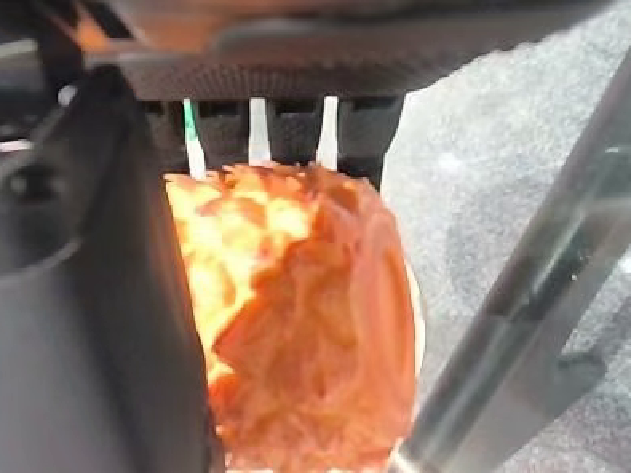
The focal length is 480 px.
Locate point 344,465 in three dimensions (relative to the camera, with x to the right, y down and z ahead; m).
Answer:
(0.005, 0.046, 0.100)

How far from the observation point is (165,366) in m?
0.06

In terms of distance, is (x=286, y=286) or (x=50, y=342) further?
(x=286, y=286)

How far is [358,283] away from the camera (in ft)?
0.33

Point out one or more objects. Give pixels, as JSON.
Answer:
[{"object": "orange pineapple", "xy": [296, 314]}]

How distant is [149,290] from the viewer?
0.06 metres

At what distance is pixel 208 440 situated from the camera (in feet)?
0.26

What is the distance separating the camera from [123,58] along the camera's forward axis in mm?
63

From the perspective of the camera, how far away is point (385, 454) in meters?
0.10

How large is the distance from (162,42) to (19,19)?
1.7cm

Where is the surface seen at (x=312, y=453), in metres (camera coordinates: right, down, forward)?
(-0.001, 0.043, 0.096)

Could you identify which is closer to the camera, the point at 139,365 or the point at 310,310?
the point at 139,365

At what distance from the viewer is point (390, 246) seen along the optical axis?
10.9cm

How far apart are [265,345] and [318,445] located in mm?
24

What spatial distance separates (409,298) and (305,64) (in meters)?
0.06

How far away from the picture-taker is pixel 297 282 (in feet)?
0.30
